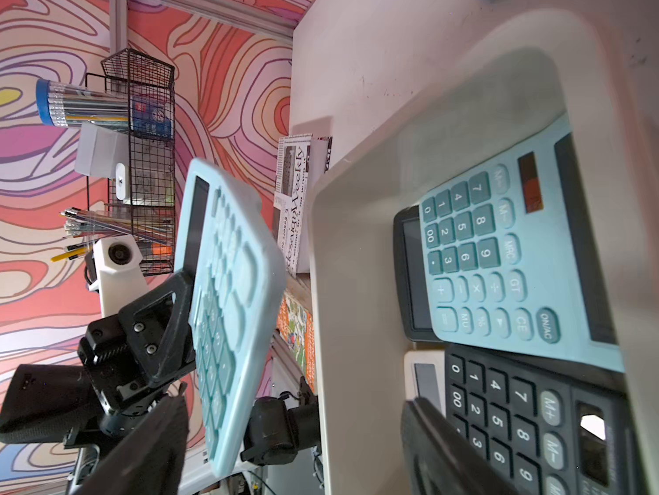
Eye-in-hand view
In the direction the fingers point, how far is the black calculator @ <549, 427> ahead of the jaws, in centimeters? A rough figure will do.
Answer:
5 cm
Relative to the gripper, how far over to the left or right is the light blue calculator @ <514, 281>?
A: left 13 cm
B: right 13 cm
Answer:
B: right 13 cm
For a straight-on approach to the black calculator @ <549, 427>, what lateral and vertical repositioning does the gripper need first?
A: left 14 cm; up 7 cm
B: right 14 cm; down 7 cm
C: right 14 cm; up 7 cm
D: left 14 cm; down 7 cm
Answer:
B: right 14 cm; down 7 cm
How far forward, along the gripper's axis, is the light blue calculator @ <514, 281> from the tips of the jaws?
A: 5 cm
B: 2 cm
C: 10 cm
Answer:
C: 10 cm
